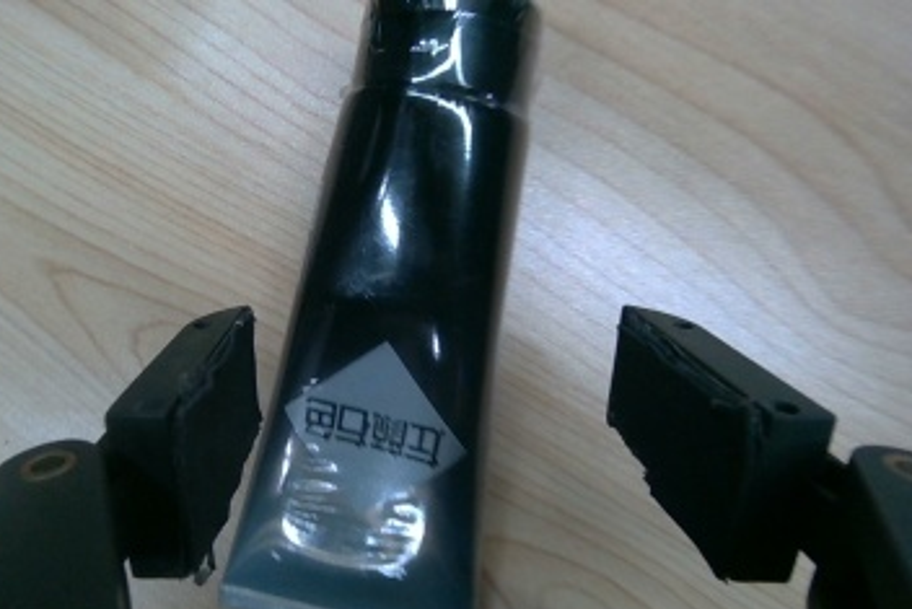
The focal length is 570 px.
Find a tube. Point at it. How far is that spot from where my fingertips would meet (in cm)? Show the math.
Where the fingertips would meet: pixel (429, 343), depth ~ 11.2 cm
Tube: pixel (356, 532), depth ~ 10.0 cm
Forward = object depth - fingertip depth = 10.0 - 11.2 = -1.2 cm
Right of the fingertips ~ -1.4 cm
Down from the fingertips ~ 3.3 cm
Distance = sqrt(forward**2 + right**2 + down**2) = sqrt((-1.2)**2 + (-1.4)**2 + 3.3**2) = 3.8 cm
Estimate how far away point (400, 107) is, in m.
0.103
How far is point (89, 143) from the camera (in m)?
0.147
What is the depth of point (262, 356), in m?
0.142
